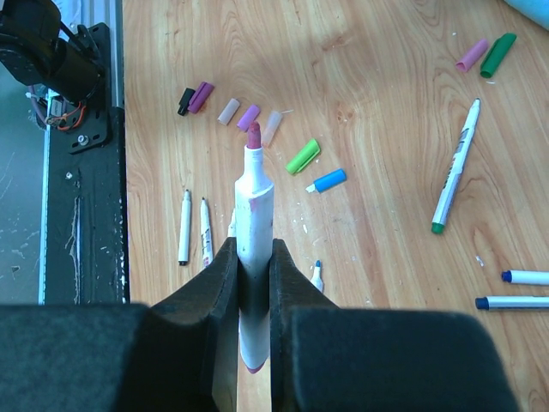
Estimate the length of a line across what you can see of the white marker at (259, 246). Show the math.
Actual span ≈ 1.2 cm
Endpoints: (237, 246), (272, 247)
Apparent span = sqrt((272 - 237)^2 + (247 - 246)^2) = 35 px
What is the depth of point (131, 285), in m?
0.378
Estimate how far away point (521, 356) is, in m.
0.253
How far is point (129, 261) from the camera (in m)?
0.386
